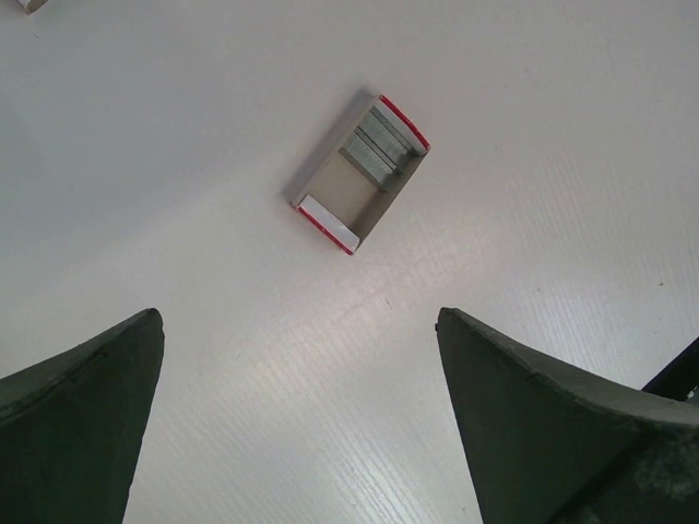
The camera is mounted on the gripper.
Operator: If the end effector travels 20 cm straight along where it's pointed, does it stop short of the open red-and-white staple tray at (359, 173)?
Robot: no
Operator: Should you shift left or right to be lined up with the open red-and-white staple tray at (359, 173)? Answer in a sentence.
Robot: To line up with the open red-and-white staple tray at (359, 173), the gripper must shift right.
